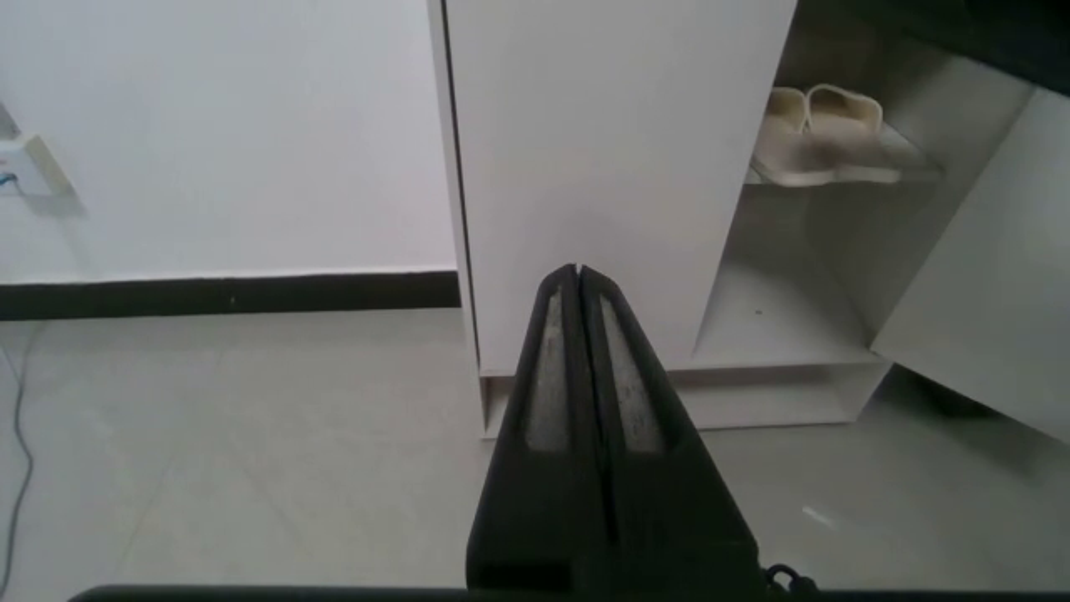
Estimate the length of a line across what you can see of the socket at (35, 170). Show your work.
Actual span ≈ 7.6 cm
Edge pixels: (35, 136), (35, 194)
Apparent span = 194 − 136 = 58 px
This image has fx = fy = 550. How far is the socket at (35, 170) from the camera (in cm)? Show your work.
Distance from the camera = focal length × actual span ÷ apparent span = 550 × 7.6 ÷ 58 = 72.1 cm
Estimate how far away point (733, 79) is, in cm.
40.6
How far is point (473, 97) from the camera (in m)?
0.40
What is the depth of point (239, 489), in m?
0.68
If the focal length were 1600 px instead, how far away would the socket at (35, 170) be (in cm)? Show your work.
Distance from the camera = focal length × actual span ÷ apparent span = 1600 × 7.6 ÷ 58 = 209.7 cm
